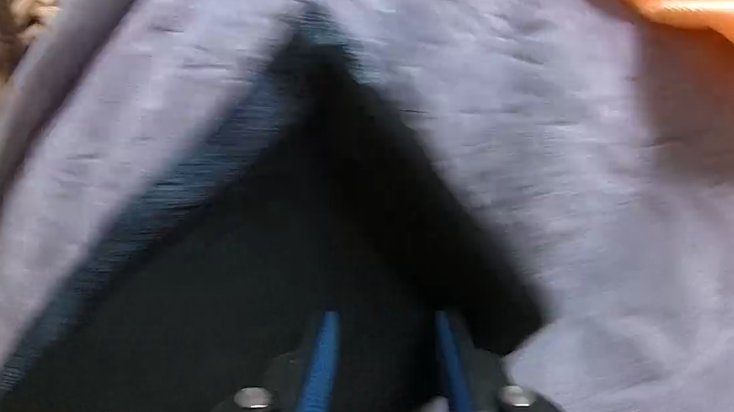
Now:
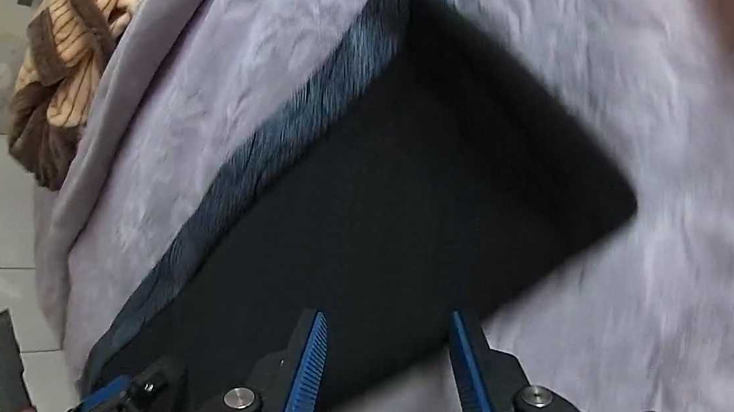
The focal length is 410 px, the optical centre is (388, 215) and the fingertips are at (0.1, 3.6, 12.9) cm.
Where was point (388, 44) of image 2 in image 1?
[294, 109]
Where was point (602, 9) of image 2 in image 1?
[531, 94]
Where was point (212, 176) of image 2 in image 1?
[103, 223]
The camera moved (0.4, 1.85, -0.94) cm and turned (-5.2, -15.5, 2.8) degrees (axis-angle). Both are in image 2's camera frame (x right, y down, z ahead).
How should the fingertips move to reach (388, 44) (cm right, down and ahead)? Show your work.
Match in image 1: (294, 109)
Lens distortion: too large to triangulate
Estimated depth ≈ 17.4 cm
Right of the camera ≈ 0.0 cm
Down from the camera ≈ -7.8 cm
From the fingertips = (right, down, depth) - fingertips = (0.0, -7.8, 17.4) - (0.1, 3.6, 12.9) = (-0.1, -11.4, 4.5) cm
Would the fingertips close on that exact spot? no
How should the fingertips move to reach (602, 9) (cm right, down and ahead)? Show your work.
Match in image 1: (531, 94)
Lens distortion: too large to triangulate
Estimated depth ≈ 12.6 cm
Right of the camera ≈ 8.2 cm
Down from the camera ≈ -7.9 cm
From the fingertips = (right, down, depth) - fingertips = (8.2, -7.9, 12.6) - (0.1, 3.6, 12.9) = (8.1, -11.5, -0.3) cm
Would the fingertips close on that exact spot? no
